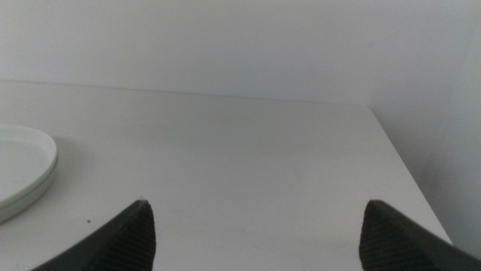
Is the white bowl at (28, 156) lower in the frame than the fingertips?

No

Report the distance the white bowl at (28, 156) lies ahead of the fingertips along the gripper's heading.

About 0.280 m

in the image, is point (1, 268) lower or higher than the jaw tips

Lower

